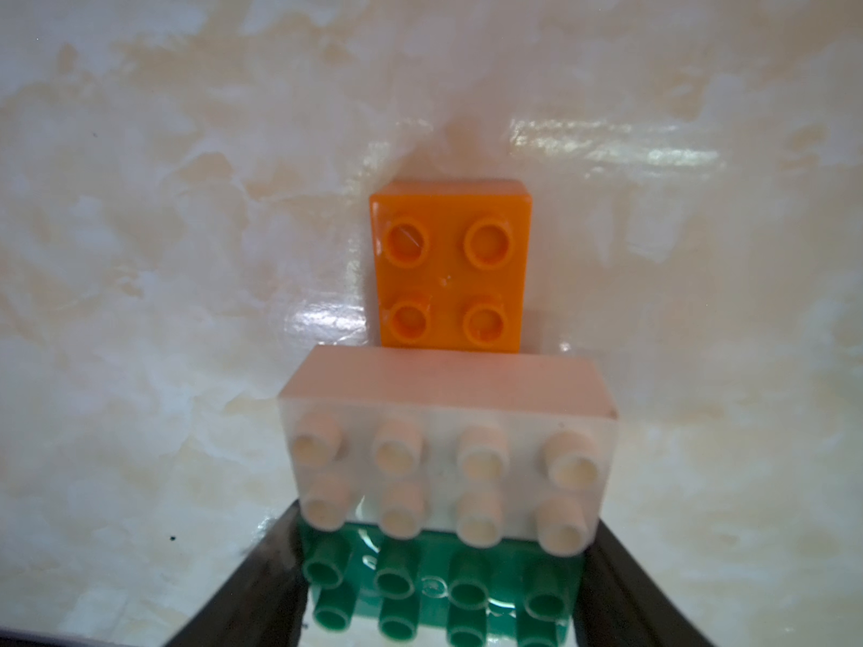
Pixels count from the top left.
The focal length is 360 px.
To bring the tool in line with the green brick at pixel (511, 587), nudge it right.
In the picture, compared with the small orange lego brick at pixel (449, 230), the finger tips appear lower.
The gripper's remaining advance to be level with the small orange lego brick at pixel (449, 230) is 6mm.
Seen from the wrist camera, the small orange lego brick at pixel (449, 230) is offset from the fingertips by 3mm to the right.
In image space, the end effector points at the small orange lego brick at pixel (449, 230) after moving up.
